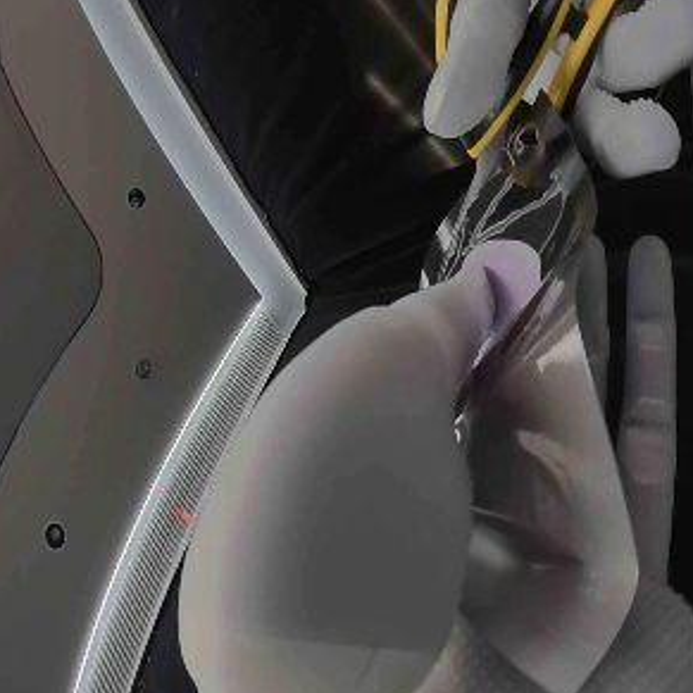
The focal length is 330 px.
How do the spot at x=165, y=113 and the spot at x=172, y=663 compare, which is closer to the camera? Use a full sentence.
Between the spot at x=165, y=113 and the spot at x=172, y=663, the one more in the foreground is the spot at x=172, y=663.
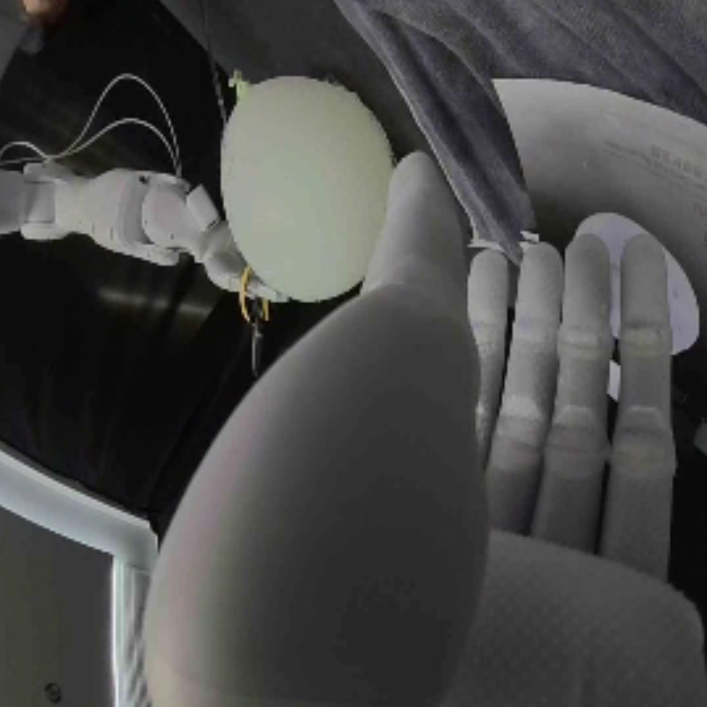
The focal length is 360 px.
How do the spot at x=516, y=151 and the spot at x=684, y=311 compare, which is closer to the camera? Use a full sentence.
Between the spot at x=516, y=151 and the spot at x=684, y=311, the one more in the foreground is the spot at x=684, y=311.
